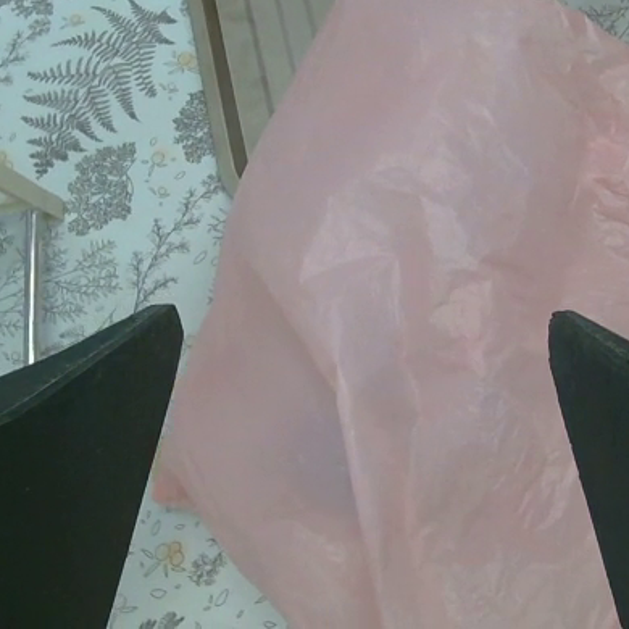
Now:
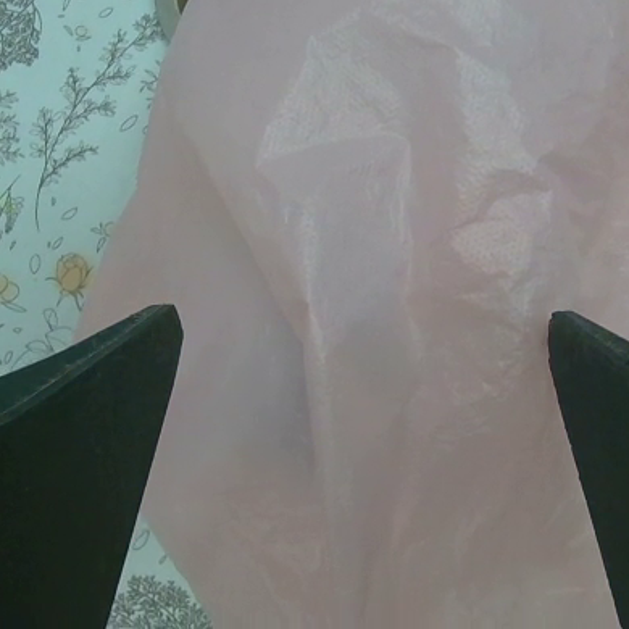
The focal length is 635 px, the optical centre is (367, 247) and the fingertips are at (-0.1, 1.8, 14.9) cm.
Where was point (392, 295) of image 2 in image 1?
[394, 357]
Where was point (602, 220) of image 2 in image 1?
[549, 298]
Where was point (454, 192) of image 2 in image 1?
[427, 287]
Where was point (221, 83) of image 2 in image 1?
[272, 234]
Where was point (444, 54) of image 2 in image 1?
[413, 199]
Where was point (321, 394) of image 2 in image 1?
[347, 431]
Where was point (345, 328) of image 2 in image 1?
[363, 380]
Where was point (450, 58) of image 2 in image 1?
[417, 202]
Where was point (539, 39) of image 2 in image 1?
[477, 188]
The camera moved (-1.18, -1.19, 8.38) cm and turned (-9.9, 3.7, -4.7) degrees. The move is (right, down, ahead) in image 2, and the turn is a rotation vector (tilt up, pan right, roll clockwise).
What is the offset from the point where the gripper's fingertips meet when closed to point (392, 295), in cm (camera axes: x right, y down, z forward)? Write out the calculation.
Same point in image 1: (394, 357)
Lens distortion: small
Corrected for the turn = (394, 357) rotated by (9.9, -3.7, 4.7) degrees = (348, 246)
Disparity in y = 246 - 295 = -49 px
Pixels from centre = 246 - 247 = -1 px
Depth = (focal length × move down - pixels from centre × move ahead) / disparity = (635 × (-1.19) - (-1) × 8.38) / (-49) = (-755.65 - (-8.38)) / (-49) = -747.27 / (-49) = 15.3 cm
Right of the camera = (x - centre x) × depth / focal length = (392 - 367) × 15.3 / 635 = 0.6 cm
Down from the camera = (y - centre y) × depth / focal length = (295 - 247) × 15.3 / 635 = 1.2 cm
Offset = (right, down, depth) - fingertips = (0.6, 1.2, 15.3) - (-0.1, 1.8, 14.9) = (0.7, -0.6, 0.4) cm
If I closed now, would that point be between the fingertips? maybe
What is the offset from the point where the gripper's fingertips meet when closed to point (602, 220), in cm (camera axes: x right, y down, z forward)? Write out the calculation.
Same point in image 1: (549, 298)
Lens distortion: small
Corrected for the turn = (549, 298) rotated by (9.9, -3.7, 4.7) degrees = (505, 201)
Disparity in x = 505 - 602 = -97 px
Pixels from centre = 505 - 367 = 138 px
Depth = (focal length × move right - pixels from centre × move ahead) / disparity = (635 × (-1.18) - 138 × 8.38) / (-97) = (-749.3 - 1156.44) / (-97) = -1905.74 / (-97) = 19.6 cm
Right of the camera = (x - centre x) × depth / focal length = (602 - 367) × 19.6 / 635 = 7.3 cm
Down from the camera = (y - centre y) × depth / focal length = (220 - 247) × 19.6 / 635 = -0.8 cm
Offset = (right, down, depth) - fingertips = (7.3, -0.8, 19.6) - (-0.1, 1.8, 14.9) = (7.4, -2.6, 4.7) cm
If I closed now, would that point be between the fingertips? no
